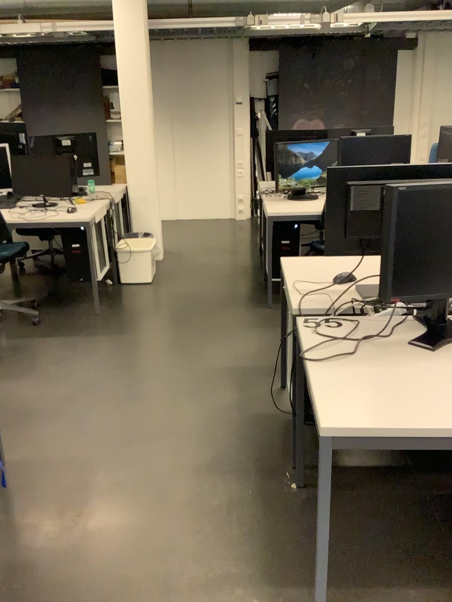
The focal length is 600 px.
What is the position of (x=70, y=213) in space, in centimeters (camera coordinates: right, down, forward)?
(-114, -64, 444)

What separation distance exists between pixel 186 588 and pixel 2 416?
1.53m

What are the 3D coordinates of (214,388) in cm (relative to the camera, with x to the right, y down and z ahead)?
(-6, 48, 331)

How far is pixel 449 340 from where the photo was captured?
199 cm

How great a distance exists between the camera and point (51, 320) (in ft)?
14.3

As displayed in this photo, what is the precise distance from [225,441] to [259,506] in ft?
1.63

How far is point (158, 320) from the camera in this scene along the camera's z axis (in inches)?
170

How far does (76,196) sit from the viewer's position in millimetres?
4684

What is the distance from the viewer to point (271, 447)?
2.73 metres

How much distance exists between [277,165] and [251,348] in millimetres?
1711

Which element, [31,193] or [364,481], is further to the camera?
[31,193]

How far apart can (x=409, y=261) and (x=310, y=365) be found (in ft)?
1.50

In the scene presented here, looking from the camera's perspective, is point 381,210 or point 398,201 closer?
point 398,201

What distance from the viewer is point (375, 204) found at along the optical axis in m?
2.37

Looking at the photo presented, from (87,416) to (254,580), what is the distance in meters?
1.37

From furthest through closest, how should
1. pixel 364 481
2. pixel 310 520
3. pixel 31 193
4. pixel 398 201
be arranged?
pixel 31 193, pixel 364 481, pixel 310 520, pixel 398 201

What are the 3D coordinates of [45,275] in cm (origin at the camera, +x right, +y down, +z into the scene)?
(-144, -20, 480)

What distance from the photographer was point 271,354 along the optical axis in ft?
12.2

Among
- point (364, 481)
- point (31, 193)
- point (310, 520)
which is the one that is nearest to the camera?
point (310, 520)

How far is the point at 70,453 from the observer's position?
271 centimetres

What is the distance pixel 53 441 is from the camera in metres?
2.80

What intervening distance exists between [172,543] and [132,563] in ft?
0.52
